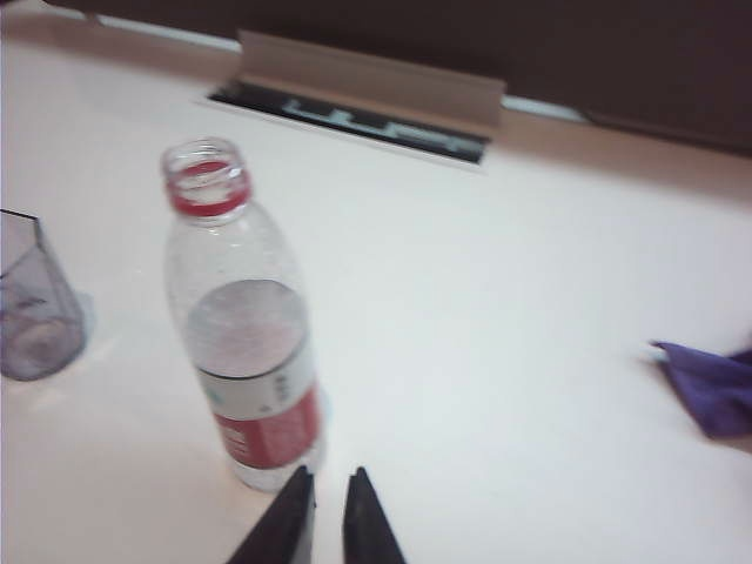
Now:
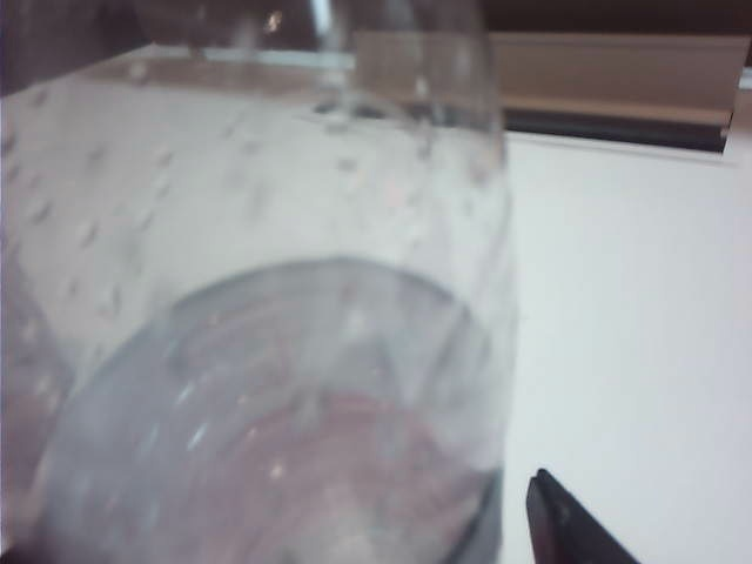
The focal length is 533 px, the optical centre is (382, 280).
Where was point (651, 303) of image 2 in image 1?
[413, 264]
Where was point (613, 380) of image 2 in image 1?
[385, 305]
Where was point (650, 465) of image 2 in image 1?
[392, 344]
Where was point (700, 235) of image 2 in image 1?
[450, 223]
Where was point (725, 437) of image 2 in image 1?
[428, 331]
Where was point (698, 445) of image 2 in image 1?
[415, 335]
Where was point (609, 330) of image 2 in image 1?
[389, 279]
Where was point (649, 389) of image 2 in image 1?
[400, 309]
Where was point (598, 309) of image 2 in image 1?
[386, 267]
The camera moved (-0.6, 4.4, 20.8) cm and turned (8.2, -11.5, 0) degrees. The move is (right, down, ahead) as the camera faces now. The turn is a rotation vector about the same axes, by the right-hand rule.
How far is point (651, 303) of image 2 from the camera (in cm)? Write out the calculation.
In image 1: (413, 264)
Lens distortion: small
Corrected for the turn = (413, 264) rotated by (-8.2, 11.5, 0) degrees = (524, 342)
Disparity in x = 524 - 651 = -127 px
Pixels from centre = 524 - 382 = 142 px
Depth = (focal length * move right - pixels from centre * move ahead) / disparity = (533 * (-0.6) - 142 * 20.8) / (-127) = (-319.8 - 2953.6) / (-127) = -3273.4 / (-127) = 25.8 cm
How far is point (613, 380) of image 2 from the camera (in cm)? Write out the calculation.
In image 1: (385, 305)
Lens distortion: small
Corrected for the turn = (385, 305) rotated by (-8.2, 11.5, 0) degrees = (495, 384)
Disparity in x = 495 - 613 = -118 px
Pixels from centre = 495 - 382 = 113 px
Depth = (focal length * move right - pixels from centre * move ahead) / disparity = (533 * (-0.6) - 113 * 20.8) / (-118) = (-319.8 - 2350.4) / (-118) = -2670.2 / (-118) = 22.6 cm
